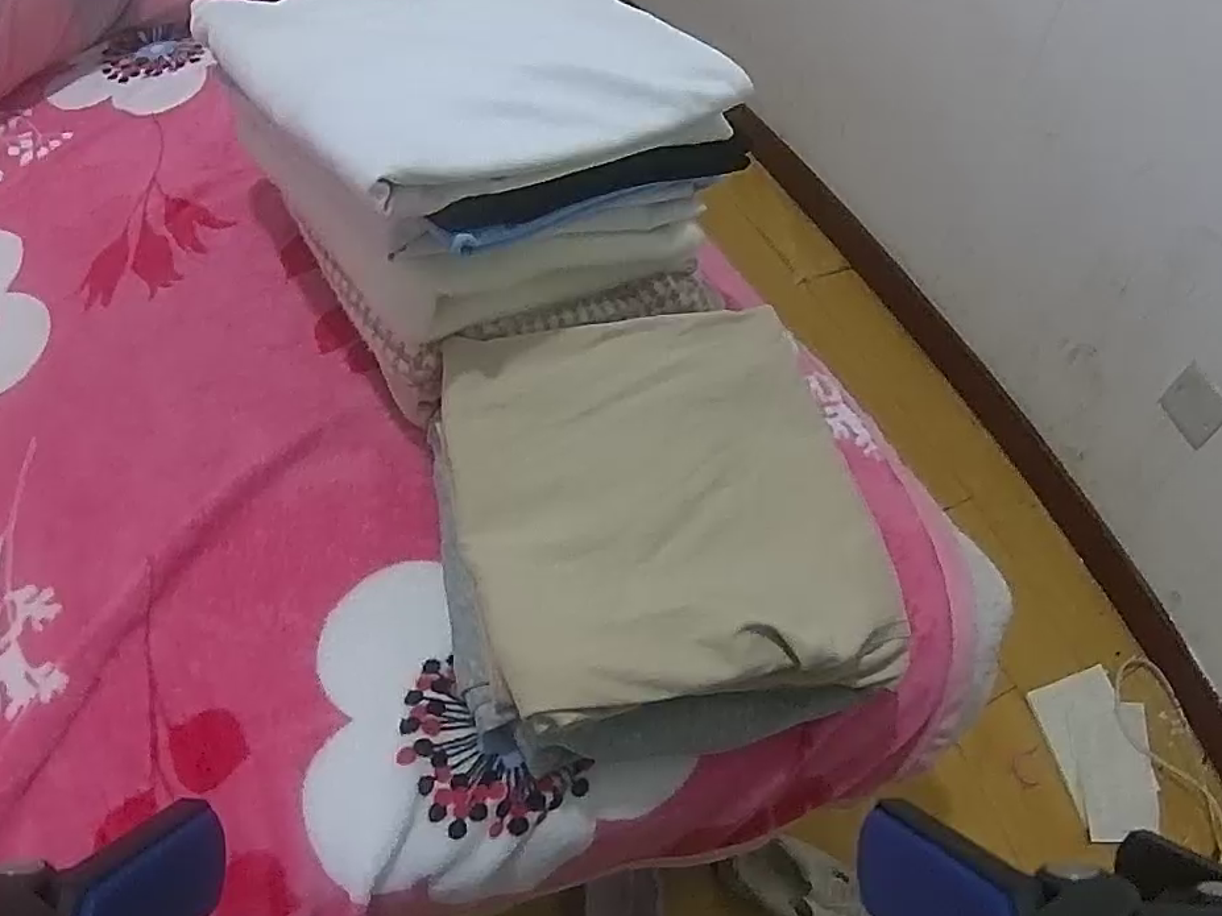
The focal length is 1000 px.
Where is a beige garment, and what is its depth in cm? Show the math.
Position in the image: (661, 513)
Edges: (461, 542), (853, 486)
Apparent span = √((853 - 461)² + (542 - 486)²) = 396 px
True span ≈ 17.9 cm
Distance = focal length × true span / apparent span = 1000 × 17.9 / 396 = 45.2 cm
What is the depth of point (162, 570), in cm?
45.1
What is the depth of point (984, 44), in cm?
108.3
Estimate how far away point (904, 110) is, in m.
1.265
